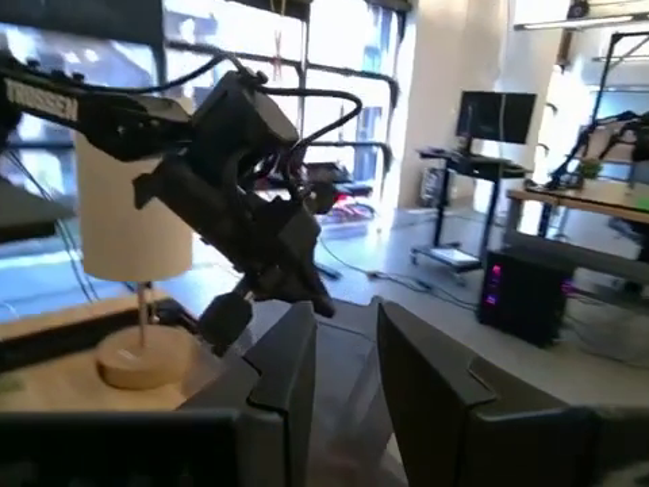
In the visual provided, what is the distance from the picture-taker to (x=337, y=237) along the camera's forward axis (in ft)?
15.013

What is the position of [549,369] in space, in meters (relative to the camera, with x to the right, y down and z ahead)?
(1.275, 0.719, 2.529)

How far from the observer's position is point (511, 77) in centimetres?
517.5

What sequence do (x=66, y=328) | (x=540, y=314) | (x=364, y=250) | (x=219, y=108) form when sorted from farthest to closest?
(x=364, y=250) > (x=540, y=314) > (x=66, y=328) > (x=219, y=108)

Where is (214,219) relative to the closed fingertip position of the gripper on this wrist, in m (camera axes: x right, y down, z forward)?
(-0.115, -0.042, 0.321)

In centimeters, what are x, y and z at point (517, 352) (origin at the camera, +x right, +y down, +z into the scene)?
(116.4, 66.1, 269.7)

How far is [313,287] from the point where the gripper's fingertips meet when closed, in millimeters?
342

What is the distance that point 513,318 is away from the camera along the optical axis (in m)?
2.897

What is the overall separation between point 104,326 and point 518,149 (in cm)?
343.6

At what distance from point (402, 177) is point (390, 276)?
6.117 ft

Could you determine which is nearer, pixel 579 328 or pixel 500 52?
pixel 579 328

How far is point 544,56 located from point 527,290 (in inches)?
131.78

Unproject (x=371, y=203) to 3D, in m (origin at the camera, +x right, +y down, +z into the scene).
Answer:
(0.549, -0.476, 5.284)

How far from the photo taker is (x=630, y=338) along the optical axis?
3.015m

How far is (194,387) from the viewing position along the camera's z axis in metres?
0.652

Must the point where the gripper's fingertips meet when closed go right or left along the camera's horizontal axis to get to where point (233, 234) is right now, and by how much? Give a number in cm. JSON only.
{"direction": "left", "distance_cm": 9.7}

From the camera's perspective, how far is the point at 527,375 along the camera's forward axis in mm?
2456

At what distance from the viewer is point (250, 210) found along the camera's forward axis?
435 millimetres

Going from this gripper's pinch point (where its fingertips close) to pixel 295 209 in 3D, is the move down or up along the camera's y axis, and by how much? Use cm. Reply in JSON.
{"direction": "up", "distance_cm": 5.2}

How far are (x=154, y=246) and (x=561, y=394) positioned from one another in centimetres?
237.1

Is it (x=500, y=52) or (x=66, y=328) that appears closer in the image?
(x=66, y=328)

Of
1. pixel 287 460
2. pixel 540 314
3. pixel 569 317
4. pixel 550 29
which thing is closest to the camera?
pixel 287 460

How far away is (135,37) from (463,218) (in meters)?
3.688

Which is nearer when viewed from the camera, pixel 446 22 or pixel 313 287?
pixel 313 287

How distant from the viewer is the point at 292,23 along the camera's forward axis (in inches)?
161.12

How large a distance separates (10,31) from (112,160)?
9.646 ft

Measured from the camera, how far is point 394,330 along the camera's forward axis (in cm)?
9.0
